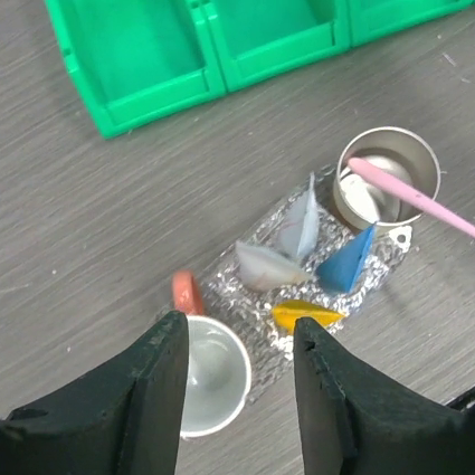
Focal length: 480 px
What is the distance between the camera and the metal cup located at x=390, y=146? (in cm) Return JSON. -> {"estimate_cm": 39.3}
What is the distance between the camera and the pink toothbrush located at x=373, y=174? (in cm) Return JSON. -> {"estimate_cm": 38.2}
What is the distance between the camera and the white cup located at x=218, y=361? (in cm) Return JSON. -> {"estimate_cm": 38.9}
